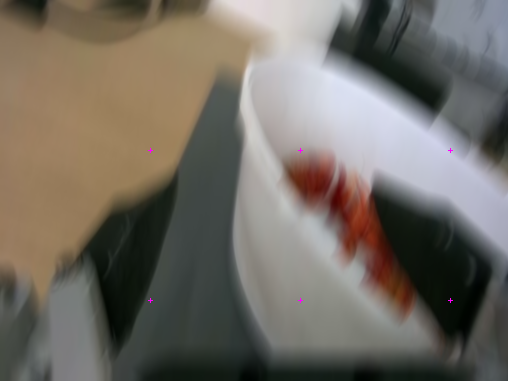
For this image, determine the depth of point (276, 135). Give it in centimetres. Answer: 23.2 cm
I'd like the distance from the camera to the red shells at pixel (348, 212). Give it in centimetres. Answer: 24.4 cm
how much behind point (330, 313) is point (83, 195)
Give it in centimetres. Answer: 9.1 cm
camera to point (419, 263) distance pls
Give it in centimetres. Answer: 9.5 cm
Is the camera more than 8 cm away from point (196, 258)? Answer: yep
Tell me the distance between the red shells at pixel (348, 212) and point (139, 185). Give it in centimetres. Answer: 18.9 cm
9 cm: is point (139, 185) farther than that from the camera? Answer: yep
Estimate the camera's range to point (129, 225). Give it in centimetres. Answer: 9.0 cm
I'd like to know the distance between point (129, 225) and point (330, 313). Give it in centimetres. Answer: 7.7 cm
